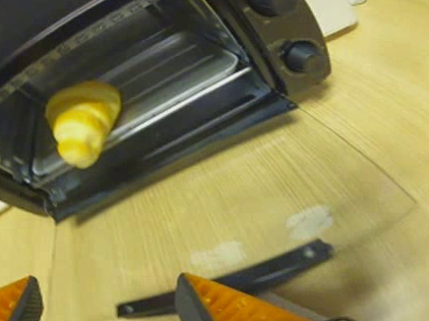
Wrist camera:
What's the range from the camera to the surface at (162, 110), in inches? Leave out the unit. 11.9
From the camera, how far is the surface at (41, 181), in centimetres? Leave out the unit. 27.3
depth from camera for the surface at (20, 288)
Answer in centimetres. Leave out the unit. 9.2
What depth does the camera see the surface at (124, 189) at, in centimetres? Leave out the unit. 29.1
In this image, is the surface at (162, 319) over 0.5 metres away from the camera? no
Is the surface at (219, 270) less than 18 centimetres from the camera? no
